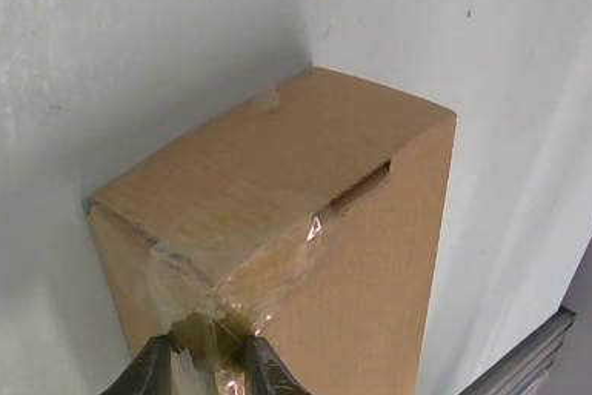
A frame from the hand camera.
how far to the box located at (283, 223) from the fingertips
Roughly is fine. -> Around 4 centimetres
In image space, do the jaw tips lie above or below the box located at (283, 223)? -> Below
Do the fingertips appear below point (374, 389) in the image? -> No
